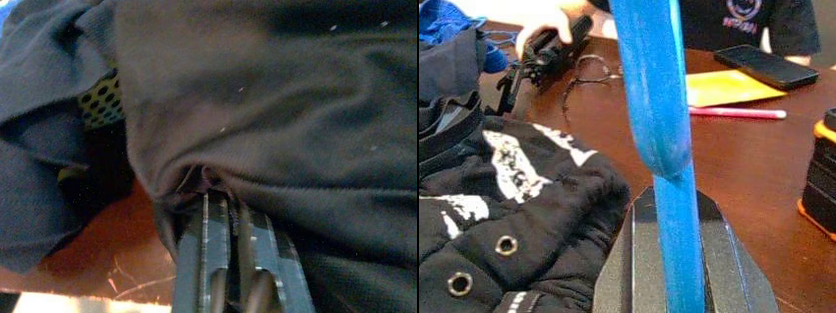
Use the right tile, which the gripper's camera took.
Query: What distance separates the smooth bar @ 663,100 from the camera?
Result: I'd say 2.1in.
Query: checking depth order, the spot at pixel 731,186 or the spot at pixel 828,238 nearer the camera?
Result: The spot at pixel 828,238 is closest.
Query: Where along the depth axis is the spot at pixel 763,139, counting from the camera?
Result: Its depth is about 16.6in.
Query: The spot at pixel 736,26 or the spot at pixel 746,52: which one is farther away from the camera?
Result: My answer is the spot at pixel 736,26.
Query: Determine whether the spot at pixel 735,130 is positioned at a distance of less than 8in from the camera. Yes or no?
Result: No
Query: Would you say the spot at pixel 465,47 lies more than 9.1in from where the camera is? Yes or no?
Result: Yes
